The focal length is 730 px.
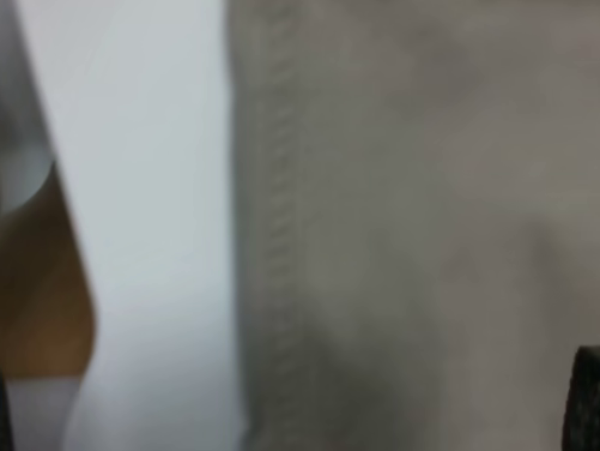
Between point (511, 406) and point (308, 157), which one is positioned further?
point (511, 406)

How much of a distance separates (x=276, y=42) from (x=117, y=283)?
0.286 feet

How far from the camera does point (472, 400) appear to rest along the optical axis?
25.1cm

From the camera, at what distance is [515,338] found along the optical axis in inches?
9.62

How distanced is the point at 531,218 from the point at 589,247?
0.02 m

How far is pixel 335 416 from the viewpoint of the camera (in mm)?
245

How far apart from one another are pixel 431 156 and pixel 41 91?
0.12 meters

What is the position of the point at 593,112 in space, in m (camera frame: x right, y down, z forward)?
(0.087, -0.034, 0.222)

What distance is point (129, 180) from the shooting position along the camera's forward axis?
21.3 centimetres

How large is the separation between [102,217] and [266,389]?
77 mm

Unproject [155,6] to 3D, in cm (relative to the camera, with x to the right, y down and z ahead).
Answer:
(-4.0, -6.0, 19.8)

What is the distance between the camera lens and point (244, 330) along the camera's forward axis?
234mm

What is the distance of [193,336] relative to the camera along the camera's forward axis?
0.764 ft

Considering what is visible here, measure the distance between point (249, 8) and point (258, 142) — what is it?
3.7cm

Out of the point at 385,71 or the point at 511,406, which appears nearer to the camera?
the point at 385,71

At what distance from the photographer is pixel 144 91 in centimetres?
20.5

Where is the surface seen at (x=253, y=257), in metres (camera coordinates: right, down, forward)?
(-0.015, 0.010, 0.226)

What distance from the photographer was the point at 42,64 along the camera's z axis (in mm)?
200

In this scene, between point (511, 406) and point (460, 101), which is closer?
point (460, 101)

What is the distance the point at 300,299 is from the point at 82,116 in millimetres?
86

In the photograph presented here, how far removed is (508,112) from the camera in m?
0.22
